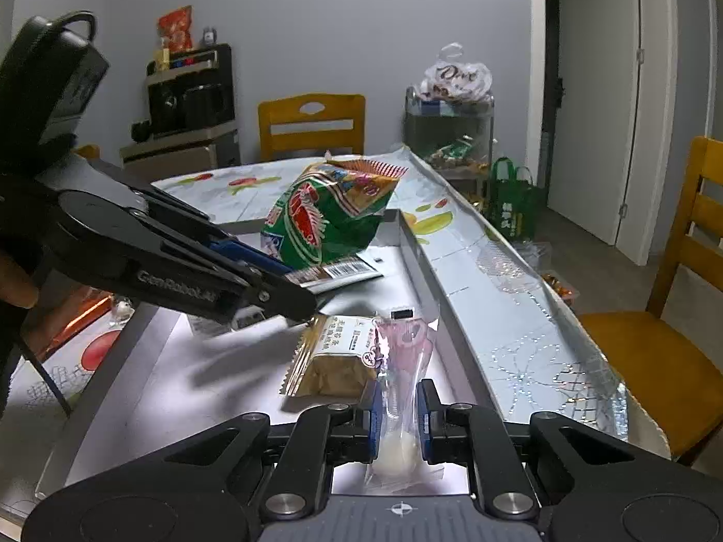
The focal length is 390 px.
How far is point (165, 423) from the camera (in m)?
0.175
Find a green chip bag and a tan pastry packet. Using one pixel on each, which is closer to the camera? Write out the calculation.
Green chip bag: at (328, 217), depth ~ 26.2 cm
Tan pastry packet: at (334, 361), depth ~ 18.3 cm
Comparison: 18.3 < 26.2
Answer: tan pastry packet
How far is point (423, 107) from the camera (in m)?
1.307
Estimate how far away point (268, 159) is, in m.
1.382
